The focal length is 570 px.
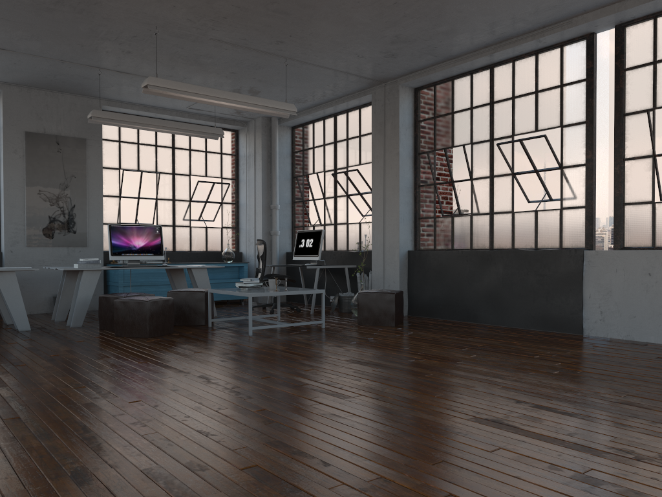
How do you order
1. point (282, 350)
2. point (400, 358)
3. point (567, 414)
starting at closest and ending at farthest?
point (567, 414) → point (400, 358) → point (282, 350)

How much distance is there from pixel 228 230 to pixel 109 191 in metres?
2.22

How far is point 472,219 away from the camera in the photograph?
729 centimetres

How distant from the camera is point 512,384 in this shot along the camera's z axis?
3.73 m

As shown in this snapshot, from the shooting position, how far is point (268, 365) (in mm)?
4380

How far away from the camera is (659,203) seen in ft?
18.2

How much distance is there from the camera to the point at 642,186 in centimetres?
566

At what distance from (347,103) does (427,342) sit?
4.63 meters

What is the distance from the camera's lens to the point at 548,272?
20.7 feet

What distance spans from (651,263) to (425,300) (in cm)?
290

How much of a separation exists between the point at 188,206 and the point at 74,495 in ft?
27.7

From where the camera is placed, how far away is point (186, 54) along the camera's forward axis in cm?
691

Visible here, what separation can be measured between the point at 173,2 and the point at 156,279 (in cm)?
464

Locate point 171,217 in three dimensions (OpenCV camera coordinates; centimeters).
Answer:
(-276, -82, 992)

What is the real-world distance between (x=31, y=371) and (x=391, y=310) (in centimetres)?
389

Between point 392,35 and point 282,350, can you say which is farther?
point 392,35

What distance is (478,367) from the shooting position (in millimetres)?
4320

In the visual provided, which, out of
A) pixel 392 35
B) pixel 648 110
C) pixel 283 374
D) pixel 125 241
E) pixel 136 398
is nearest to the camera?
pixel 136 398

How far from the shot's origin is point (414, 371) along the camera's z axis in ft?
13.7

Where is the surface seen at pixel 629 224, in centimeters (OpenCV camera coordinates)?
(301, -40, 576)

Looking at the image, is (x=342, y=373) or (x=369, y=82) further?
(x=369, y=82)

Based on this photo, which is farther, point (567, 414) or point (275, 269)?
point (275, 269)

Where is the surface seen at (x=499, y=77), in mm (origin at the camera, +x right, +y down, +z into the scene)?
(2043, -2260, 6952)
